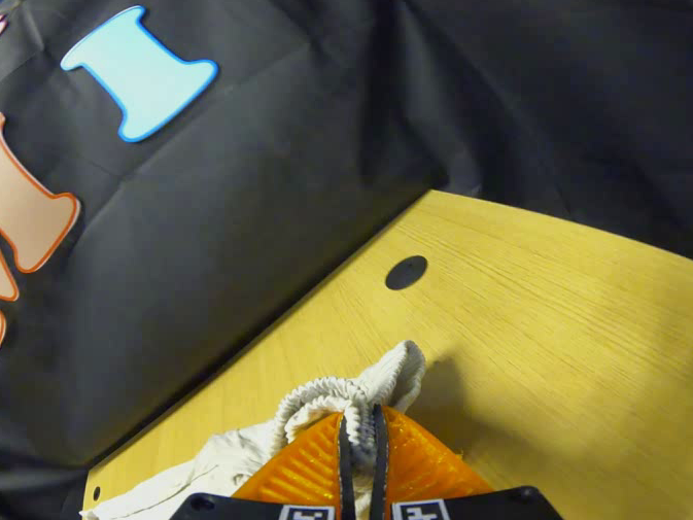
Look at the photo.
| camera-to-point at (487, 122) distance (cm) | 46.4 |
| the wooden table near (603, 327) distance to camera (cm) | 17.3 |
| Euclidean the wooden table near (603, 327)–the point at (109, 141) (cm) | 57.7 |
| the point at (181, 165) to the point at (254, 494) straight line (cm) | 41.6 |
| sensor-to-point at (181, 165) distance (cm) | 37.2 |
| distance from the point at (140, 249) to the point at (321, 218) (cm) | 25.7 |
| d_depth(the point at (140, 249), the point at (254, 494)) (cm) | 31.2 |
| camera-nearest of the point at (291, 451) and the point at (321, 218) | point at (291, 451) |
